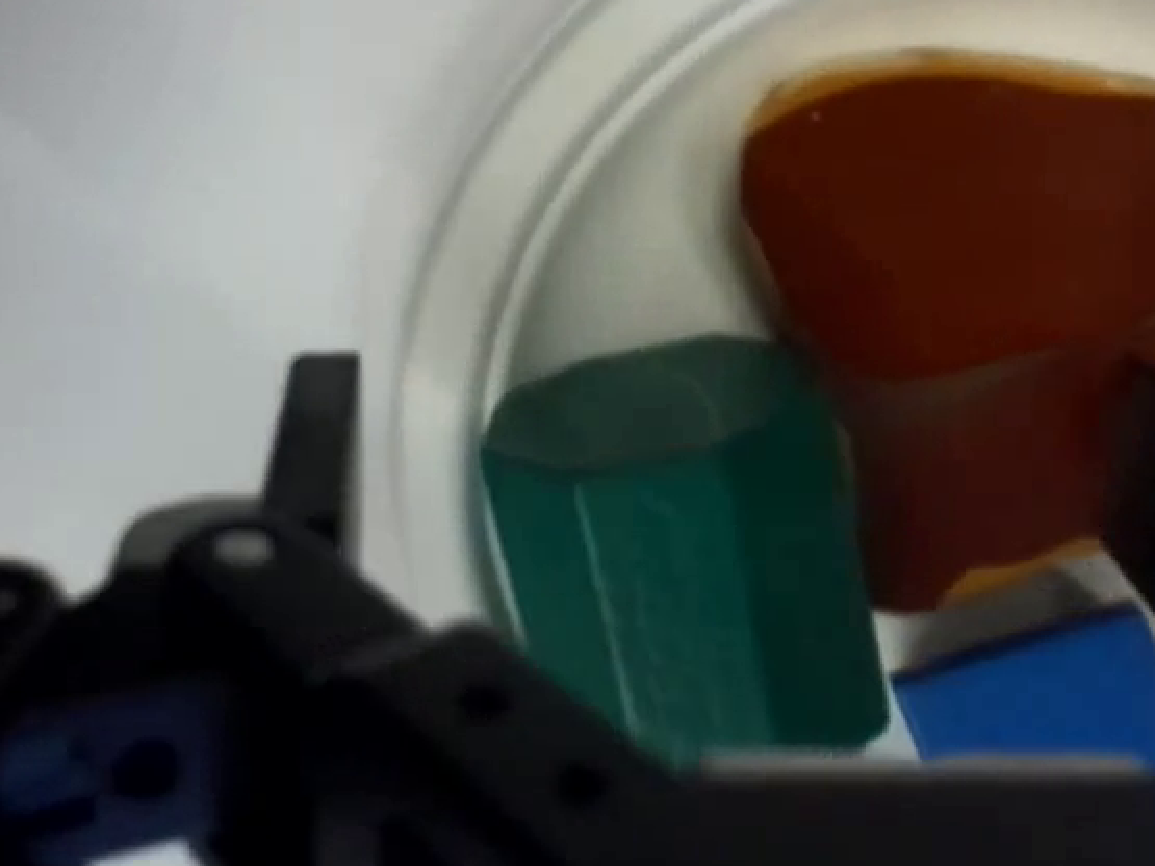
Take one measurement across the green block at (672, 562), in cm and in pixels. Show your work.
True size ~ 3.9 cm
Opposite edges: (512, 593), (853, 528)
Size in the image = sqrt((853 - 512)**2 + (593 - 528)**2) = 347 px
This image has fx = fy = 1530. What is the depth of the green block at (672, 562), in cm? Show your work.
Distance from the camera = focal length * true size / size in the image = 1530 * 3.9 / 347 = 17.2 cm
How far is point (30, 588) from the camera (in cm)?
11.1
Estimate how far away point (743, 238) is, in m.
0.191
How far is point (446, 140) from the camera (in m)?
0.194
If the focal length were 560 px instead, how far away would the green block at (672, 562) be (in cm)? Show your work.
Distance from the camera = focal length * true size / size in the image = 560 * 3.9 / 347 = 6.3 cm
